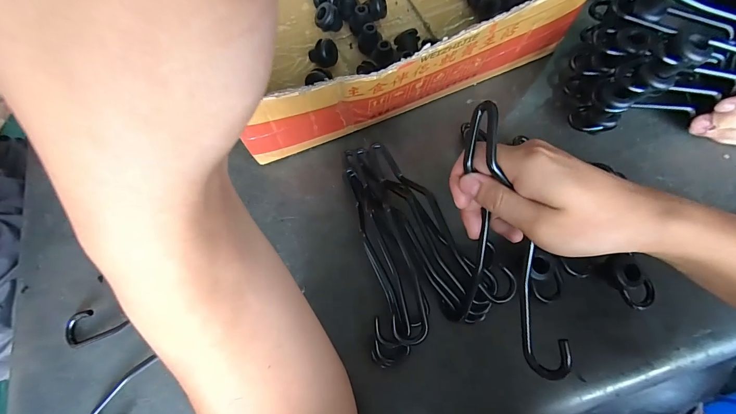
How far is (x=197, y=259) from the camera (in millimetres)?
97

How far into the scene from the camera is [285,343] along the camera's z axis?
5.99 inches

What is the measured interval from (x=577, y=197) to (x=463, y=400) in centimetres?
21.1

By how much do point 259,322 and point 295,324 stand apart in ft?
0.10

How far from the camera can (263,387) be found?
0.15m

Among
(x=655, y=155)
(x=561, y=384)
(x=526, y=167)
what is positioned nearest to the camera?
(x=526, y=167)

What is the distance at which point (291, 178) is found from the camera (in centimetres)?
38.7

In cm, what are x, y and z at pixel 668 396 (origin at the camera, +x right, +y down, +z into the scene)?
(33.6, 21.1, 36.2)

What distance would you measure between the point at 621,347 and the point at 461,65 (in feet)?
1.05

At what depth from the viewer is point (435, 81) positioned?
1.178 ft

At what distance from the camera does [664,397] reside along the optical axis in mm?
362

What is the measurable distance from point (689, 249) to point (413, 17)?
1.346 feet

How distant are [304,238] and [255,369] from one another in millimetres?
221

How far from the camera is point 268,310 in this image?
13.9 centimetres

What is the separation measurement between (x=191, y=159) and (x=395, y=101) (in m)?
0.31

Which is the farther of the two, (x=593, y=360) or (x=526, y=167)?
(x=593, y=360)

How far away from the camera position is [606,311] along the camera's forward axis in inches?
12.21

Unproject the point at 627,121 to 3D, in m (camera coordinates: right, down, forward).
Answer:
(0.315, -0.104, 0.394)

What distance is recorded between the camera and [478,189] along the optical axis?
240 mm

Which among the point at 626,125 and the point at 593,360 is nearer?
the point at 593,360

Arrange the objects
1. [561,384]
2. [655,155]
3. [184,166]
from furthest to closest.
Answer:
[655,155], [561,384], [184,166]

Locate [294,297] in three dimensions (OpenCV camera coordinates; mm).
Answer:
(-37, 46, 164)

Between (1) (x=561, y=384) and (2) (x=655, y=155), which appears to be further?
(2) (x=655, y=155)
